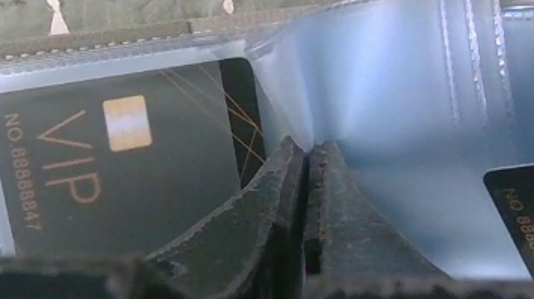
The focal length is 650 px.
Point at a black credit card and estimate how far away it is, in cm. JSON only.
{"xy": [130, 149], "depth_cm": 14.7}
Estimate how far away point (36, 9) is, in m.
0.140
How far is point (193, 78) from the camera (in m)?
0.147
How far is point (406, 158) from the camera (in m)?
0.152
